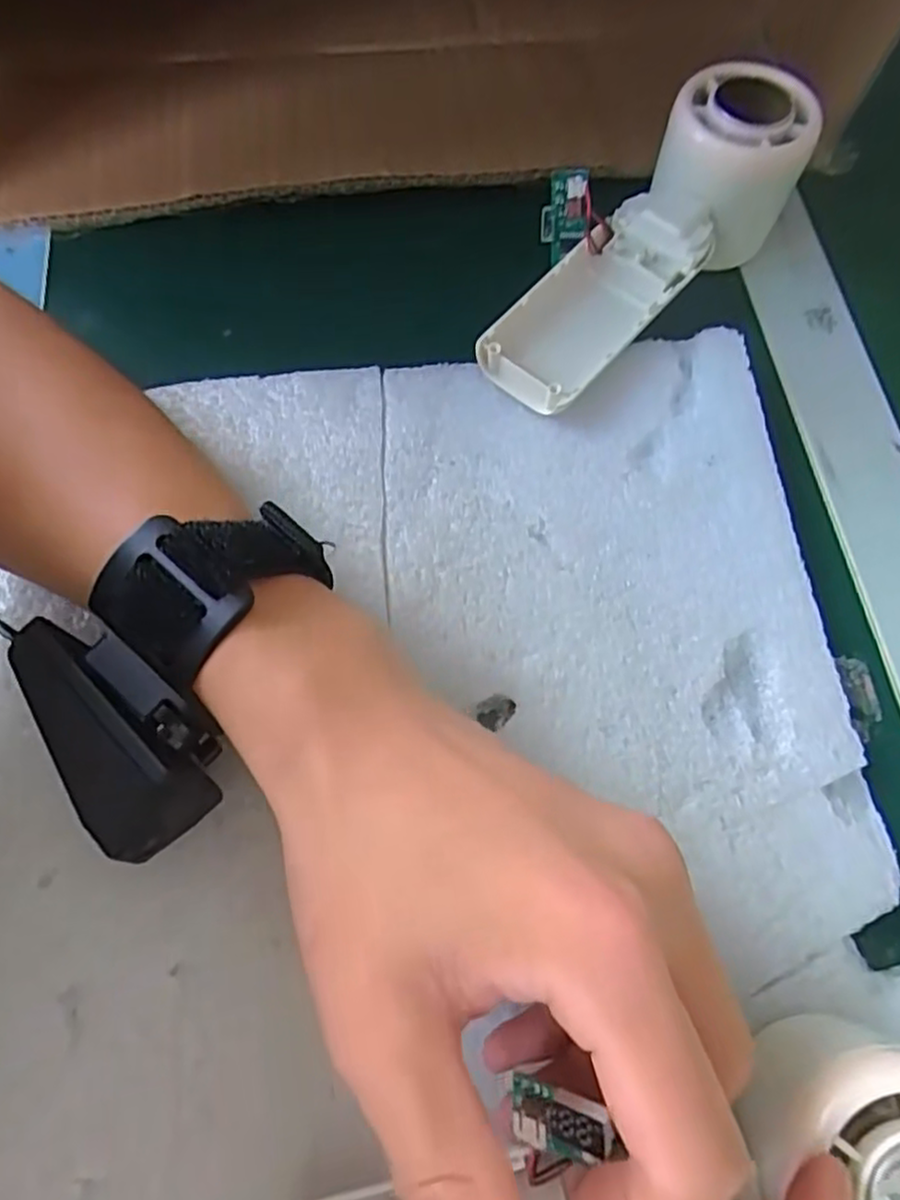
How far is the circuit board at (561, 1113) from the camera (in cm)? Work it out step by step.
Edges: (507, 1094), (615, 1141)
Actual span ≈ 2.5 cm
Span in the image = √((615 − 507)² + (1141 − 1094)²) = 118 px
Focal length ≈ 710 px
Distance = focal length × actual span ÷ span in the image = 710 × 2.5 ÷ 118 = 15.0 cm
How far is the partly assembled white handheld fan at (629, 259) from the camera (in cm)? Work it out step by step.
Edges: (796, 76), (529, 408)
Actual span ≈ 16.6 cm
Span in the image = √((796 − 529)² + (408 − 76)²) = 426 px
Distance = focal length × actual span ÷ span in the image = 710 × 16.6 ÷ 426 = 27.7 cm
